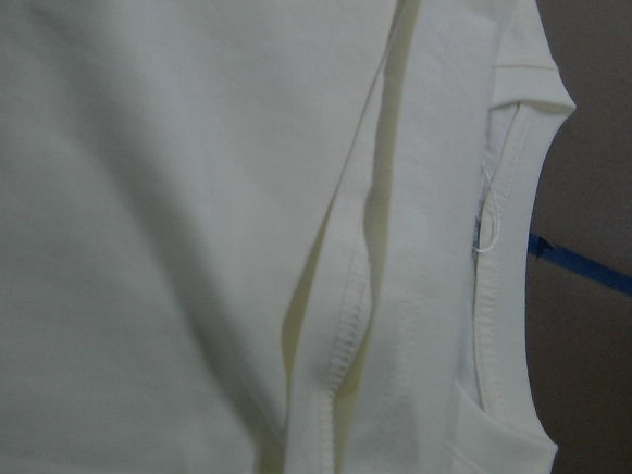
[request] Estimate the distance from the camera to the point at (536, 74). Give it in cm. Return JSON.
[reply] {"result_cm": 26.0}
[request] Find the distance between the point at (231, 154) and the point at (116, 362). Give it in cm. Return JSON.
[reply] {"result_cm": 7.8}
[request] How much distance separates the camera from the point at (231, 154) (cm)? Return JSON.
[reply] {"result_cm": 17.7}
[request] Which of the point at (547, 458) or the point at (116, 362) is the shorter distance from the camera? Return JSON.
[reply] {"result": "point at (116, 362)"}
[request] What's the z-distance of the point at (299, 117) from the camera (cm)? Return JSON.
[reply] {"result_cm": 19.3}
[request] is the point at (219, 272) further away than 10 cm from cam
Return JSON.
[reply] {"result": true}
